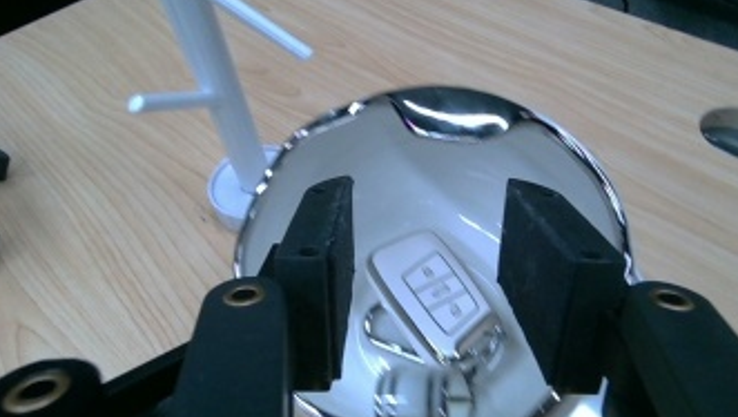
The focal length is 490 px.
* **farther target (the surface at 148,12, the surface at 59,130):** The surface at 148,12.
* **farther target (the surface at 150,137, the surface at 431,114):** The surface at 150,137.
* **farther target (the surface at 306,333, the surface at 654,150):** The surface at 654,150.
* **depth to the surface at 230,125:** 246 mm.
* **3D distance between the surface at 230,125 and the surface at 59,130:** 196 mm.
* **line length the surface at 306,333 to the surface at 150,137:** 312 mm.
